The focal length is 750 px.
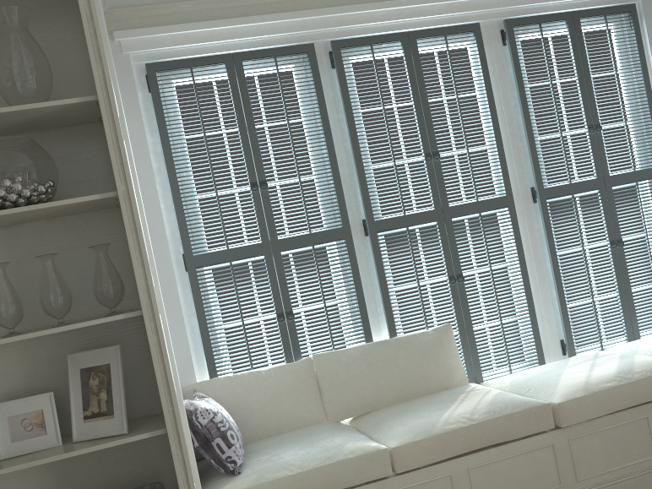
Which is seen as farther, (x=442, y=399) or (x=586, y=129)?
(x=586, y=129)

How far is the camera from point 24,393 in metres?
2.72

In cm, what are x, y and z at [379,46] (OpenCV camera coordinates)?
(29, -106, 408)

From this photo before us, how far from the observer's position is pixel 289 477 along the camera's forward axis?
298 cm

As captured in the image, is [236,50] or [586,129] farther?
[586,129]

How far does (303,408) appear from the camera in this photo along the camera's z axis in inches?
143

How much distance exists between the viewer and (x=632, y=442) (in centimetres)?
339

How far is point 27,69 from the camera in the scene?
100 inches

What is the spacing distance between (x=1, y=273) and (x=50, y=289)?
0.17 metres

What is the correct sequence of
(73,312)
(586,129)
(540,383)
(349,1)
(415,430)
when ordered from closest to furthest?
(73,312)
(415,430)
(540,383)
(349,1)
(586,129)

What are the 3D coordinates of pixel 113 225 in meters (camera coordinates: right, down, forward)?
(-0.80, -0.07, 2.84)

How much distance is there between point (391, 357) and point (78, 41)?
2062 mm

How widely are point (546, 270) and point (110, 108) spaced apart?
2688mm

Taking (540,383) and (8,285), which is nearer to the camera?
(8,285)

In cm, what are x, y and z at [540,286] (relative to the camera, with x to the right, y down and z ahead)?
(121, 24, 422)

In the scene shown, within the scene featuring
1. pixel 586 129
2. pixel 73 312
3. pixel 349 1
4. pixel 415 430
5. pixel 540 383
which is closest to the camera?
pixel 73 312

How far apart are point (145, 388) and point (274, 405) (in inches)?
36.1

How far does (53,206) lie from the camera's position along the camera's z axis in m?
2.47

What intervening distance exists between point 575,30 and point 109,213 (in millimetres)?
2902

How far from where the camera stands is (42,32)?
2817 mm

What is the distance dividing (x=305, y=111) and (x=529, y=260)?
1502mm

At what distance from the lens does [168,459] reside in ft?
9.28

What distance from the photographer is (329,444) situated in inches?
125
